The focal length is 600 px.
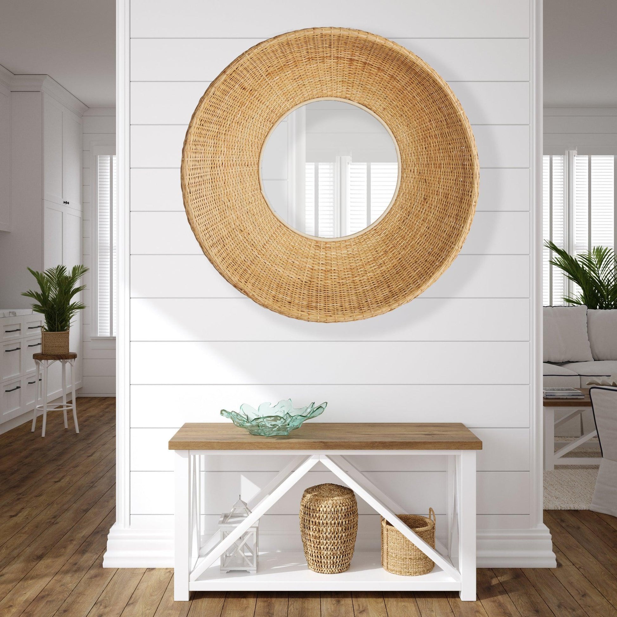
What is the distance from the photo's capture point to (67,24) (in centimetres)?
428

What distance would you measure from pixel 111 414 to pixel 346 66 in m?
3.98

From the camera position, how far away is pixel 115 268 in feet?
20.5

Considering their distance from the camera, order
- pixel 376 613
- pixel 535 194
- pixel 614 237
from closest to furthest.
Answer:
pixel 376 613 < pixel 535 194 < pixel 614 237

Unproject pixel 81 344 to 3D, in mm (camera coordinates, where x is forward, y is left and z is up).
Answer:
(6160, 2337, -370)

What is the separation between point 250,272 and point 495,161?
1.04m

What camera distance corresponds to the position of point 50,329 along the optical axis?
4586 mm

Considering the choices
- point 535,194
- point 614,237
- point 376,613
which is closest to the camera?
point 376,613

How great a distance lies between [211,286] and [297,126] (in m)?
0.68

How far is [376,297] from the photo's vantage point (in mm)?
2277

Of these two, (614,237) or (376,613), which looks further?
(614,237)

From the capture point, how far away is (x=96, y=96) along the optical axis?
5.82 m

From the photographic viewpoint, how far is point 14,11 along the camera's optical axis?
4062mm

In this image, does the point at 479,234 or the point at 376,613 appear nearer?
the point at 376,613

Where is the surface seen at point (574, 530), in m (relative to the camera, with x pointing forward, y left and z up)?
(2.67, -1.18, -0.99)

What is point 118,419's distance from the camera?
230 centimetres

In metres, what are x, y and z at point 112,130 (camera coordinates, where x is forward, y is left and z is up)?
(6.14, 2.01, 1.82)

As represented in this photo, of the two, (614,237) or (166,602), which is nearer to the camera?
(166,602)

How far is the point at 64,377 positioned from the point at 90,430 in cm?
46

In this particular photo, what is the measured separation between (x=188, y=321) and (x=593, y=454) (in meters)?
2.98

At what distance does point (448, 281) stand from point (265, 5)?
126cm

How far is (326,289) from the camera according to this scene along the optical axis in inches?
89.9

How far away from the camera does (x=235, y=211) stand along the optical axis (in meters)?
2.28
